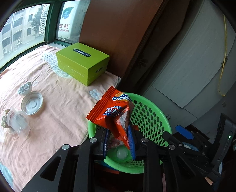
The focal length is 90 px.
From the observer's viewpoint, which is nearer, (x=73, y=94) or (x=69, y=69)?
(x=73, y=94)

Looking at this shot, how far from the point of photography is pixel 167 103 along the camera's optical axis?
0.696 metres

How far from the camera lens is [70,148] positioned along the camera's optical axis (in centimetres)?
6.4

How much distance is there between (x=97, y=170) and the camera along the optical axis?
0.364 metres

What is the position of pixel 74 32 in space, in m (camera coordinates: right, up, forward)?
(-0.445, 0.703, 0.663)

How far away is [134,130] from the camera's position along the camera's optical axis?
0.314ft

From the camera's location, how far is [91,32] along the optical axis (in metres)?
0.324

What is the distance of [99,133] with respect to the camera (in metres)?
0.092

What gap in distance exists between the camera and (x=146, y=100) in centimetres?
33.6

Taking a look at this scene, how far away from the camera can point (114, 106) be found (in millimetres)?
114

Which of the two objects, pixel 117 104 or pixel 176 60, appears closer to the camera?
pixel 117 104

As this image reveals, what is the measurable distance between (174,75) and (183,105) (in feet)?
0.982

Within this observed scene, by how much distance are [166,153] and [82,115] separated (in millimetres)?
248

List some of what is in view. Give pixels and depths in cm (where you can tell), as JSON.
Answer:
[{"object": "white plastic lid", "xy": [31, 103]}, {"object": "orange Ovaltine packet", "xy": [109, 109], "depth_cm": 11.2}, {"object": "lime-green box", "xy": [82, 63], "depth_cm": 28.1}, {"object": "peach bedcover", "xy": [48, 118], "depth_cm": 21.1}, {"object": "clear plastic tub", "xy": [18, 124]}]

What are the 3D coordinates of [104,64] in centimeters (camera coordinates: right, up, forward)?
(-5.7, 15.2, 35.9)

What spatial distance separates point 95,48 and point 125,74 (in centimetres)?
19.5

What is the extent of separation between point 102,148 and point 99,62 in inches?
12.04

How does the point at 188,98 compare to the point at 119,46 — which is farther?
the point at 188,98
